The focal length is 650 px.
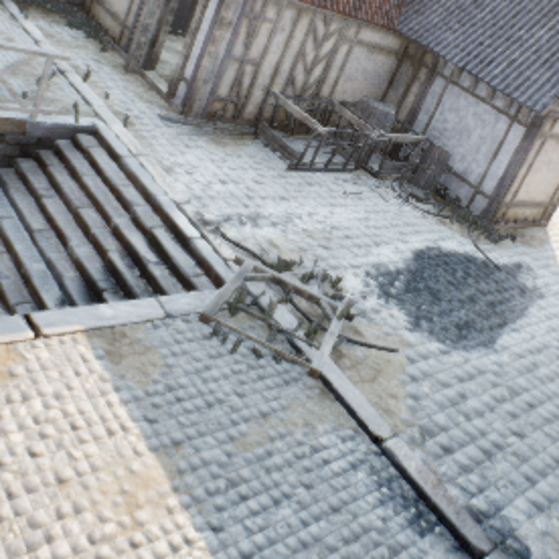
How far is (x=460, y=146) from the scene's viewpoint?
14150mm

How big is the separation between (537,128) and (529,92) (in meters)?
1.03

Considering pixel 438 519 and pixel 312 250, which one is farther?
pixel 312 250

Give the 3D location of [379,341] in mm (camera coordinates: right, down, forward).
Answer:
(1368, 766, 8846)

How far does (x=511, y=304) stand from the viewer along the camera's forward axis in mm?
11219

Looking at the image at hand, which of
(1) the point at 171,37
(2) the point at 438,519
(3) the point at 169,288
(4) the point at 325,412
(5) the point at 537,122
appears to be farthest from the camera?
(1) the point at 171,37

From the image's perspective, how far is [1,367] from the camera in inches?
256

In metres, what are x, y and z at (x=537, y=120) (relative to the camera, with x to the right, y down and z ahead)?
(5.40, -3.29, 12.60)

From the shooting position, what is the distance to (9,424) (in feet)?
19.9

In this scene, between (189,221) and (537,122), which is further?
(537,122)

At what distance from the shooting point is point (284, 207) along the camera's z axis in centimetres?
1116

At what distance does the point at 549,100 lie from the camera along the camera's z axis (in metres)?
11.7

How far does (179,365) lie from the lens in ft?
23.8

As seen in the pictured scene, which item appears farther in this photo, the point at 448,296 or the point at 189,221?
the point at 448,296

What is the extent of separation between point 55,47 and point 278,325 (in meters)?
8.87

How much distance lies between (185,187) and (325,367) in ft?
13.4

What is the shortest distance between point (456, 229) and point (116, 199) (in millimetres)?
6841

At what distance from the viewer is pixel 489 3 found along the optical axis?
44.1 feet

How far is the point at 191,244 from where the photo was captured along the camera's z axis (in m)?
9.23

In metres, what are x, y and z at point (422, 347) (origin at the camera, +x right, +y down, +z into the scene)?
(1.99, 0.89, 9.08)

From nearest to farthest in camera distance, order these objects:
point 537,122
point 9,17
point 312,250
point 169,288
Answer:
point 169,288 → point 312,250 → point 537,122 → point 9,17

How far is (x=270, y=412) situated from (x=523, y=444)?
10.7 feet

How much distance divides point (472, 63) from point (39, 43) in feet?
29.0
